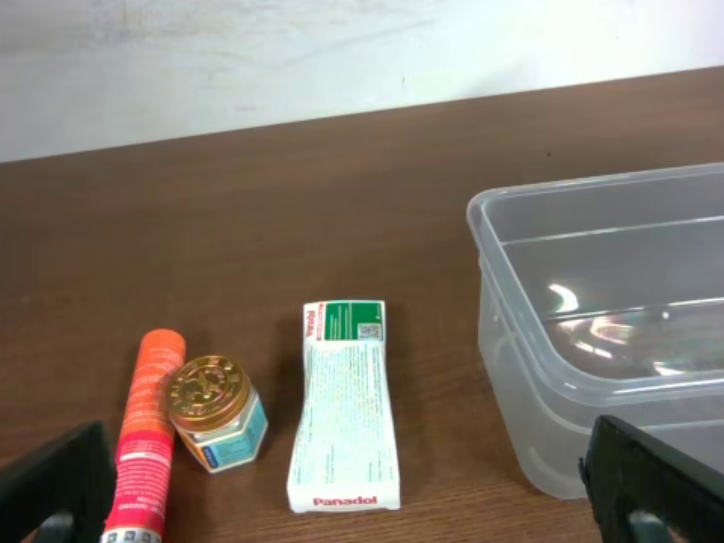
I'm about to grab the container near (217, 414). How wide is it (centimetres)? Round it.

4 centimetres

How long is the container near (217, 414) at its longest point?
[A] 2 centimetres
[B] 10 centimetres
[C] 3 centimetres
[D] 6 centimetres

[D] 6 centimetres

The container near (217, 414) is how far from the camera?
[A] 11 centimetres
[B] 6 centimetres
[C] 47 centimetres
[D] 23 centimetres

[D] 23 centimetres

